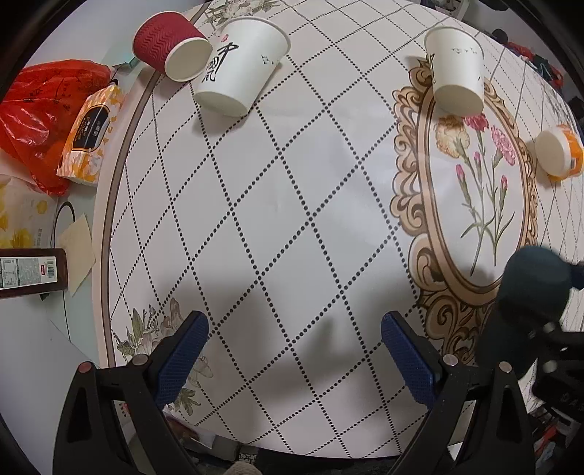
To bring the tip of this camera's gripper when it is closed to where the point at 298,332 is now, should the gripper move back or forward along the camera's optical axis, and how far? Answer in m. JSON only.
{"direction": "forward", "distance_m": 0.048}

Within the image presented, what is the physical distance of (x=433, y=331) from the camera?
164 millimetres

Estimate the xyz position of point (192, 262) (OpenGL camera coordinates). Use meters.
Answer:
(-0.093, -0.013, -0.191)

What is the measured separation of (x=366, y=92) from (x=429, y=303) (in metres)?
0.20

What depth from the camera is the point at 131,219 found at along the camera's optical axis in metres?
0.20

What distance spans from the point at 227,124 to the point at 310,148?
8.6 cm

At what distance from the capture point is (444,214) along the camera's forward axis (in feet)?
0.54

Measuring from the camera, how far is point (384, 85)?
16.7 centimetres

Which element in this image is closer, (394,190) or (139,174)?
(394,190)

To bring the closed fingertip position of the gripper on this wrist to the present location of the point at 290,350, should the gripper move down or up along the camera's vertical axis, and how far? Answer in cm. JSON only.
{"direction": "down", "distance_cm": 5.2}

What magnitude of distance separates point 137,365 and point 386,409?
8.61 inches

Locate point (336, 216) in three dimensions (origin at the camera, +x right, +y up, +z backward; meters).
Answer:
(0.034, 0.025, -0.175)

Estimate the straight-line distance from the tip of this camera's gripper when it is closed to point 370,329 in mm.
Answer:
83

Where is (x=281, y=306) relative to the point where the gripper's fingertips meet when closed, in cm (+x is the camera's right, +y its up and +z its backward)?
(-1.0, -1.3, -5.0)

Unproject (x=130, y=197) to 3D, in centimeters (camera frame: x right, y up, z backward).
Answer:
(-18.6, 5.8, -20.2)

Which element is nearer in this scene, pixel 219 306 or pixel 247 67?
pixel 247 67

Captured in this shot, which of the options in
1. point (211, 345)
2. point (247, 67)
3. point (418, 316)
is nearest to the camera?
point (247, 67)

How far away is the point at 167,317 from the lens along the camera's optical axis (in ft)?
0.64

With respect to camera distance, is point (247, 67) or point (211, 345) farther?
point (211, 345)

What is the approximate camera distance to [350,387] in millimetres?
173

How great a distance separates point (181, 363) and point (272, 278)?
11.1cm

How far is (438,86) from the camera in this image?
0.434 feet

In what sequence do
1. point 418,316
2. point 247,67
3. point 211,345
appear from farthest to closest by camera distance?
point 211,345
point 418,316
point 247,67

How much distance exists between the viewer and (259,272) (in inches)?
7.20

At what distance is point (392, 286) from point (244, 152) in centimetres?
17.1

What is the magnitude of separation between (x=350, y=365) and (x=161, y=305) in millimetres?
192

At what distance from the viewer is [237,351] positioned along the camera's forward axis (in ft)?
0.61
